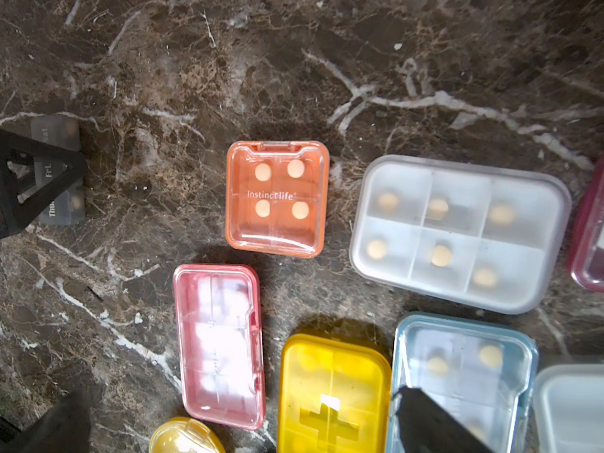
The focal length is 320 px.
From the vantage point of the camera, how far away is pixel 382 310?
0.227 meters

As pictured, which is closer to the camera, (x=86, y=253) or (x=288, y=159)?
(x=288, y=159)

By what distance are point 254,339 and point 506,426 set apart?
14.9 centimetres

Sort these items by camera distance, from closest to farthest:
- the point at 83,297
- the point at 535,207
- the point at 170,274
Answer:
1. the point at 535,207
2. the point at 170,274
3. the point at 83,297

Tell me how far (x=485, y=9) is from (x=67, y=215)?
324 mm

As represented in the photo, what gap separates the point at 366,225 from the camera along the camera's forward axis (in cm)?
20.4

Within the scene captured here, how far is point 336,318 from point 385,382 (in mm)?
46

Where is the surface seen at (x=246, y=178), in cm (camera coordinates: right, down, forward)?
(-4.0, -3.0, 21.7)

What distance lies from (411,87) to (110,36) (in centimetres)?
23.2

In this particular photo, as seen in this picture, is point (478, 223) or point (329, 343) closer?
point (478, 223)

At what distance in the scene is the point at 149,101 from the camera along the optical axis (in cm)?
23.8

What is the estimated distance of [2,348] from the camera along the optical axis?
1.017 feet

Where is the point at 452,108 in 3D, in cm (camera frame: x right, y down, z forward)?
(8.4, -6.4, 20.5)

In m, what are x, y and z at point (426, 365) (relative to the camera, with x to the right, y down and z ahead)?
(0.070, 0.076, 0.206)

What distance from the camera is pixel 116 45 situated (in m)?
0.237

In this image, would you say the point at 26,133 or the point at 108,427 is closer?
the point at 26,133

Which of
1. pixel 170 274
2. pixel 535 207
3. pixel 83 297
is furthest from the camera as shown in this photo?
pixel 83 297

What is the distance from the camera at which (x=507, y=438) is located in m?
0.201

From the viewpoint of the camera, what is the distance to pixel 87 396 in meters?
0.290

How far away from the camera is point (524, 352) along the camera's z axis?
19.6cm

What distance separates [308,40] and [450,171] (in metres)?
0.115

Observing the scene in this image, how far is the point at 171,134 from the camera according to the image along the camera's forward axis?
0.238 metres
